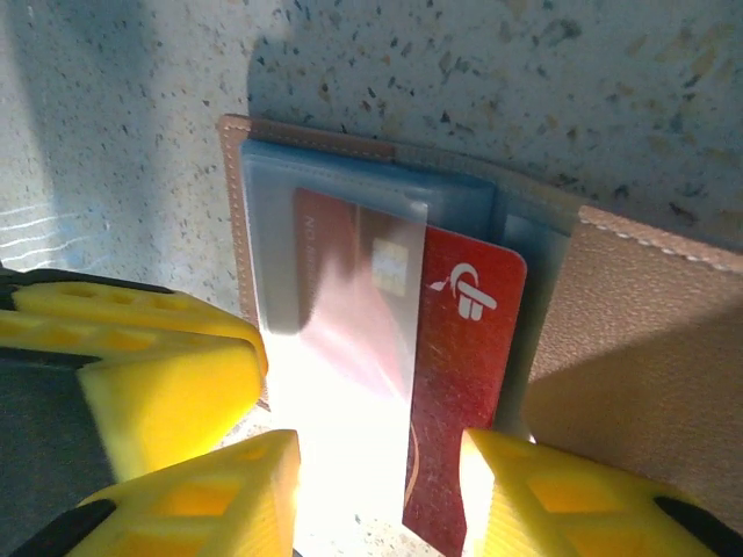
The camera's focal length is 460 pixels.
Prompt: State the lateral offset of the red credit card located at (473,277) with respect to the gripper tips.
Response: 1.6 cm right

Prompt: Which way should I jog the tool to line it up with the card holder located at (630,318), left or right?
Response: right

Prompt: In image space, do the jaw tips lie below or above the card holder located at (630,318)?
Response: below

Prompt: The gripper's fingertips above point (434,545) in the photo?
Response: yes

